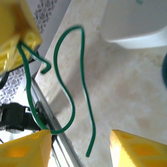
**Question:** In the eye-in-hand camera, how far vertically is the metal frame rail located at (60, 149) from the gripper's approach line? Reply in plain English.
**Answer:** In the wrist view, the vertical jog that puts the tool tip in line with the metal frame rail located at (60, 149) is 26.1 centimetres down.

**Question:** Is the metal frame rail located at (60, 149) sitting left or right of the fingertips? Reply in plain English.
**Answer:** With the gripper as reference, the metal frame rail located at (60, 149) sits to the left.

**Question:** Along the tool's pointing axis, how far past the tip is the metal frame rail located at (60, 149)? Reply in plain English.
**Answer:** Along the gripper's pointing direction, the metal frame rail located at (60, 149) lies ahead of the fingertips by 19.9 centimetres.

